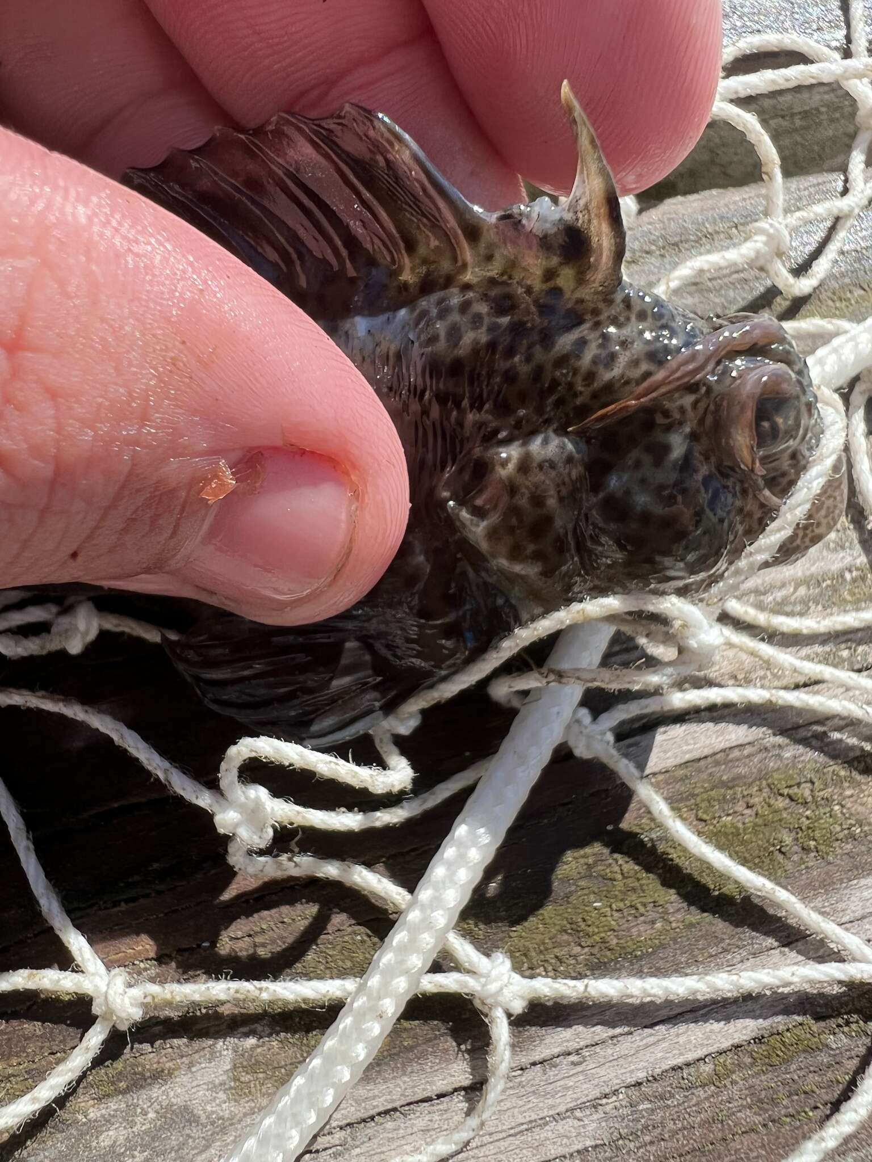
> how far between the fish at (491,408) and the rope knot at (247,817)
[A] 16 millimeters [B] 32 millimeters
B
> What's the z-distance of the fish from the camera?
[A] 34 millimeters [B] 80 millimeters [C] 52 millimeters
B
